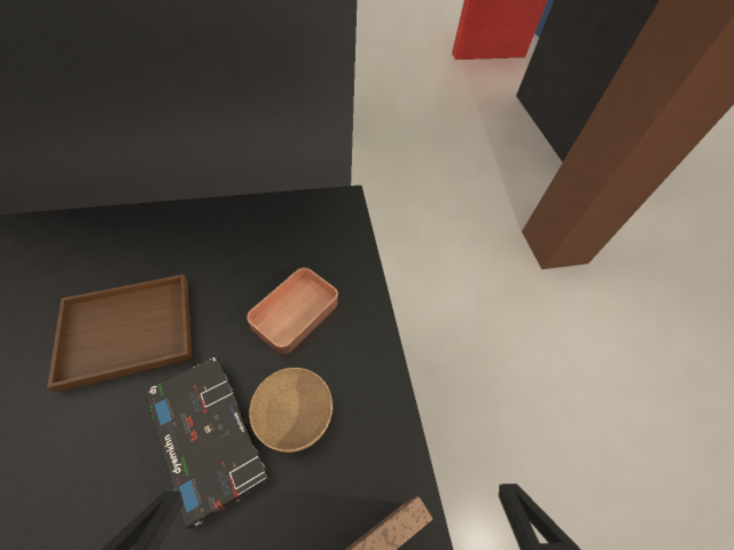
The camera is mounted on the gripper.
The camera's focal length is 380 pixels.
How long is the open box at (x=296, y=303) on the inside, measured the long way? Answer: 98 mm
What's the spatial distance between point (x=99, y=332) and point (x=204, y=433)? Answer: 193 mm
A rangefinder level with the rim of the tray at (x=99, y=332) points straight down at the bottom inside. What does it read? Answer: 11 mm
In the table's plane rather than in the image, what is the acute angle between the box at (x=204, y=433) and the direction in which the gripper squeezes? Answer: 60°
